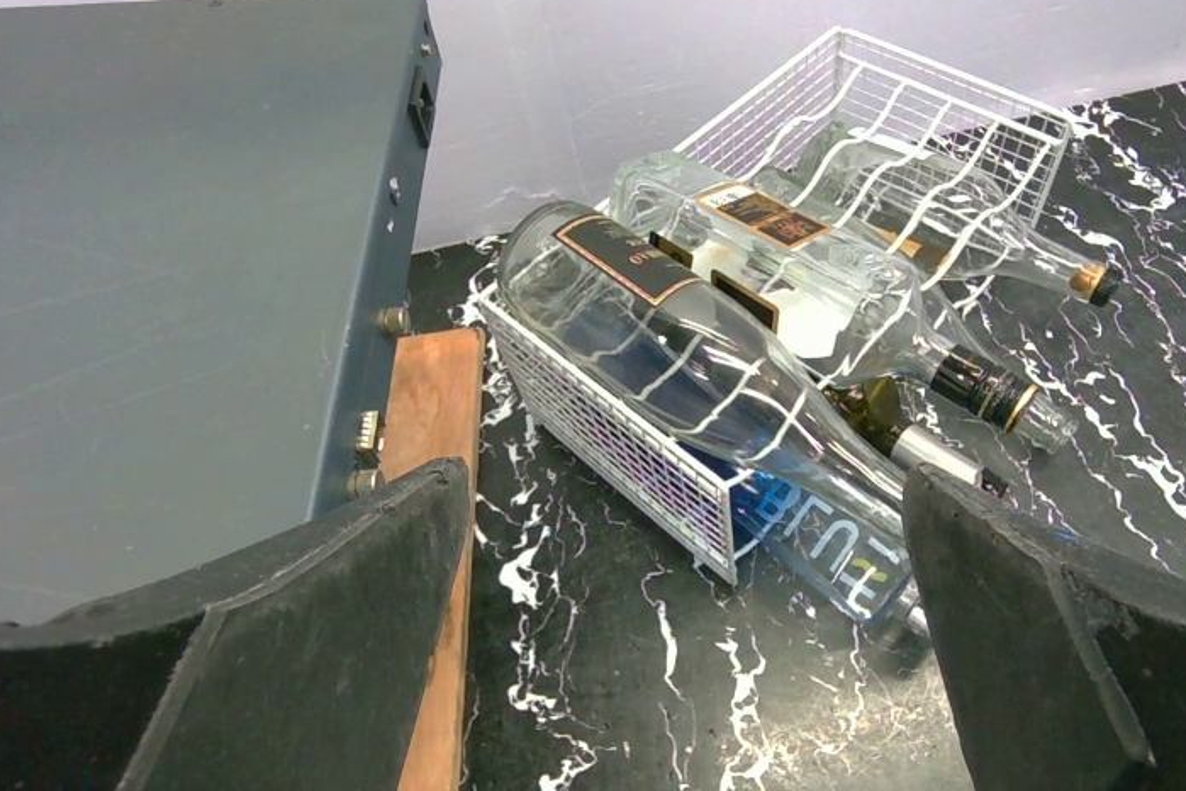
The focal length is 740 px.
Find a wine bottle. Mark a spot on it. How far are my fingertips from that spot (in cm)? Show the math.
Where the fingertips would meet: pixel (682, 478), depth ~ 14.9 cm
Wine bottle: pixel (594, 289), depth ~ 40.5 cm
Forward = object depth - fingertip depth = 40.5 - 14.9 = 25.6 cm
Right of the fingertips ~ -5.2 cm
Down from the fingertips ~ -7.4 cm
Straight-line distance = sqrt(forward**2 + right**2 + down**2) = sqrt(25.6**2 + (-5.2)**2 + (-7.4)**2) = 27.2 cm
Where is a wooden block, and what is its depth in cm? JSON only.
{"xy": [435, 401], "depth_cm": 57.8}
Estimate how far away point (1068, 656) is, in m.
0.09
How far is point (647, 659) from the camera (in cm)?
46.1
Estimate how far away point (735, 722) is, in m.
0.44
